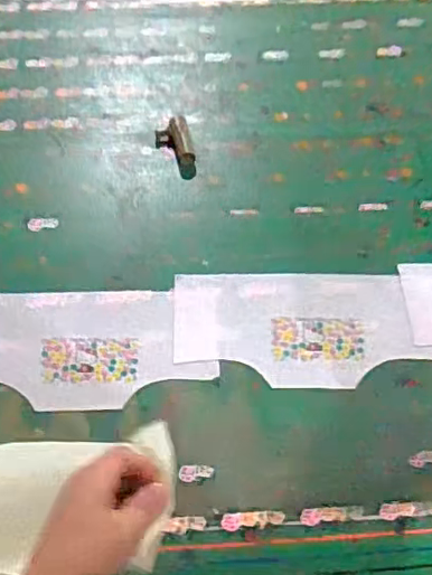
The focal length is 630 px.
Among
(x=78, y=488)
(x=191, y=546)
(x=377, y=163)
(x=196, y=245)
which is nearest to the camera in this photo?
(x=78, y=488)

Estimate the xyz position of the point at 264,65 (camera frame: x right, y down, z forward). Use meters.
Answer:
(0.061, -0.273, 0.874)

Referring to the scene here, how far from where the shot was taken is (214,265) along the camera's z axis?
0.73 m

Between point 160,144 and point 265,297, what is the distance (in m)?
0.24

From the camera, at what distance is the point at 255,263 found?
0.73m

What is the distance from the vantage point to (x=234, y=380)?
2.154 ft

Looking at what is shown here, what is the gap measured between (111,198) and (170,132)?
109 mm

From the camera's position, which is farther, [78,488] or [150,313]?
[150,313]

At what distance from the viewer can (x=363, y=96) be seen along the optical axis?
87.1 centimetres

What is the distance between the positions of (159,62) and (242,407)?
47.7cm

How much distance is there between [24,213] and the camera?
756mm

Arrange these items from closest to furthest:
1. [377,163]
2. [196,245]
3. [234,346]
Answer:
[234,346]
[196,245]
[377,163]

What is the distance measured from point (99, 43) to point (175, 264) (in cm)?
34.5

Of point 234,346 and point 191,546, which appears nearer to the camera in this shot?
point 191,546

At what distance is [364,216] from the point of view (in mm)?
777

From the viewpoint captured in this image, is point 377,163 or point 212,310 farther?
point 377,163

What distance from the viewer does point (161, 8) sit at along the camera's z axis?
926 millimetres

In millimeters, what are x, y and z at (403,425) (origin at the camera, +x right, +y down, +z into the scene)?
(193, 144, 644)

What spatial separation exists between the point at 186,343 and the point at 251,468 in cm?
15.0

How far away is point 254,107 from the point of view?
845 mm

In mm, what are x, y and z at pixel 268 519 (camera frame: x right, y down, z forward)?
(51, 224, 584)

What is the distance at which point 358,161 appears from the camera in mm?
819

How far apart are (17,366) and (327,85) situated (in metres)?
0.53
